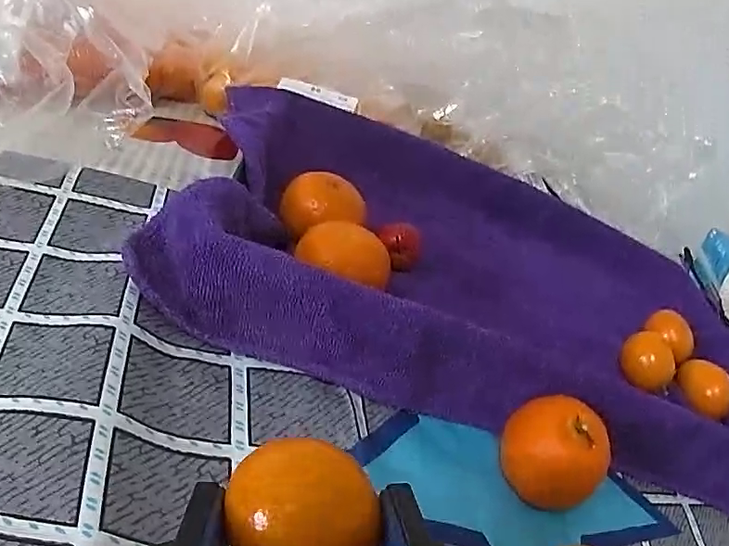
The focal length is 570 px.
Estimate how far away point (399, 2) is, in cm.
36.9
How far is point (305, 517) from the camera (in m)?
0.097
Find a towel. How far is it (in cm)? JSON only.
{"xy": [524, 294], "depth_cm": 29.8}
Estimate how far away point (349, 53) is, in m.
0.383
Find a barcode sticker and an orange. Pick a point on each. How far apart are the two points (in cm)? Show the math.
Barcode sticker: at (313, 94), depth ≈ 35.9 cm
Orange: at (302, 520), depth ≈ 9.7 cm
Offset across the image ≈ 20.5 cm
Depth offset = 35.9 - 9.7 = 26.2 cm
Straight-line distance = √(offset across the image² + depth offset²) = √(20.5² + 26.2²) = 33.3 cm
